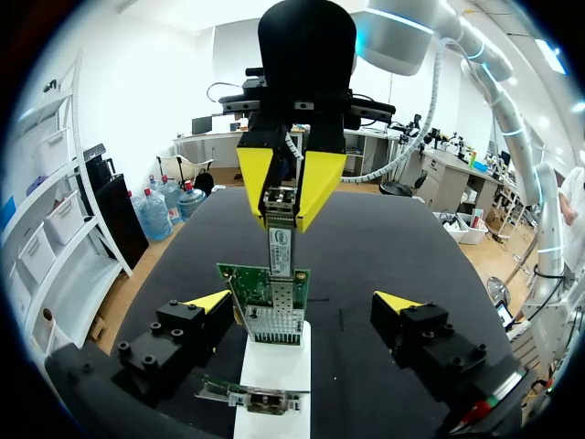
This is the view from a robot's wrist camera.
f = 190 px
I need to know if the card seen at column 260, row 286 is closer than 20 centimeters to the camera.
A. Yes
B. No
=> A
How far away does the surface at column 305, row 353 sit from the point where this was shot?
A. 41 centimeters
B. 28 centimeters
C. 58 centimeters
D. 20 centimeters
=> D
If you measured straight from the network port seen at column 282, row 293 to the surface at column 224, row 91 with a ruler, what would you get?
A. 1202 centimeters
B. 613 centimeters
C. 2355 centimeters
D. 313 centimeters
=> D
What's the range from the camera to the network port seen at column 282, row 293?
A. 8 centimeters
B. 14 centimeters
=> B
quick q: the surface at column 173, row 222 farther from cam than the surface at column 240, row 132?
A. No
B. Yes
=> A
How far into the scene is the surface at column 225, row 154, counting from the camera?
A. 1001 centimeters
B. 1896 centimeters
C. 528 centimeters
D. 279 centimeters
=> D
